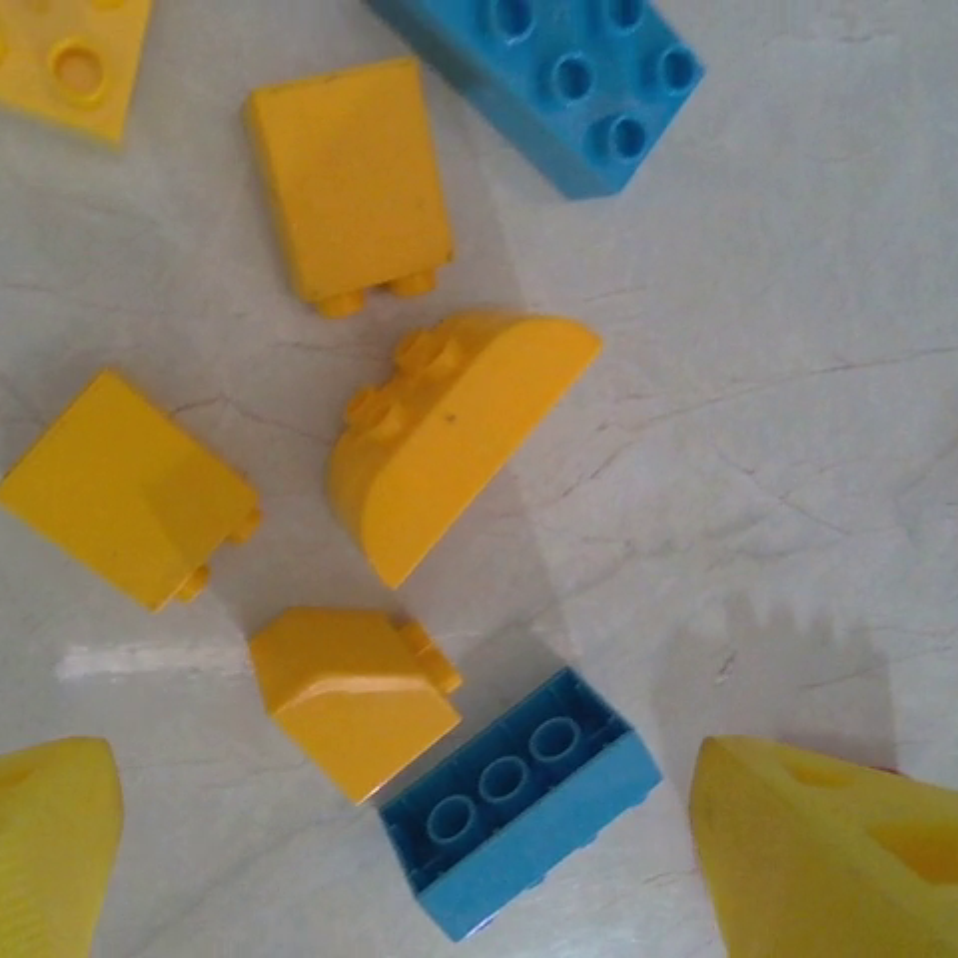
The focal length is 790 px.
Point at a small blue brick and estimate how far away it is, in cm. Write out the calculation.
Position in the image: (559, 767)
Edges: (410, 884), (623, 721)
Size in pixels = sqrt((623 - 410)^2 + (884 - 721)^2) = 268 px
True size: about 6.3 cm
Depth = focal length * true size / size in pixels = 790 * 6.3 / 268 = 18.6 cm
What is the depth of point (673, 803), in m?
0.235
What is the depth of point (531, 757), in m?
0.199
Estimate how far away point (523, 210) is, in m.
0.173
